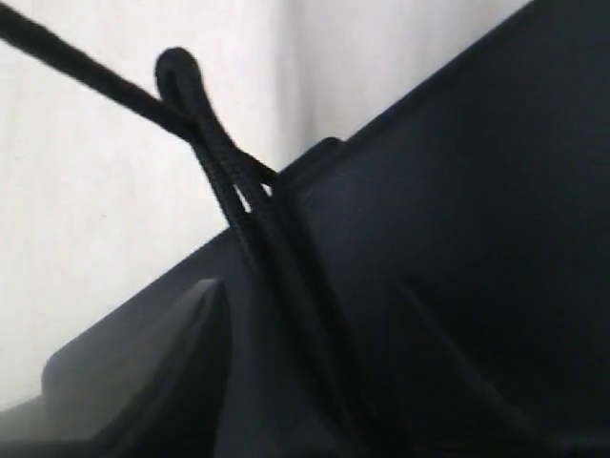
Next: the spot at [91, 277] or the spot at [253, 147], which is closer to the camera? Tell me briefly.
Going with the spot at [253, 147].

Compute the depth of the spot at [142, 41] in camera coordinates. Answer in a sentence.
The spot at [142, 41] sits about 25.3 centimeters away.

What's the distance to the spot at [108, 141] from the camera position? Answer in a sentence.
The depth is 25.9 centimeters.

What's the camera's distance to the spot at [159, 374]? Tell me briefly.
About 7.2 centimeters.

How far does the camera sit from the spot at [174, 332]? Tell me briefly.
8.7 centimeters.

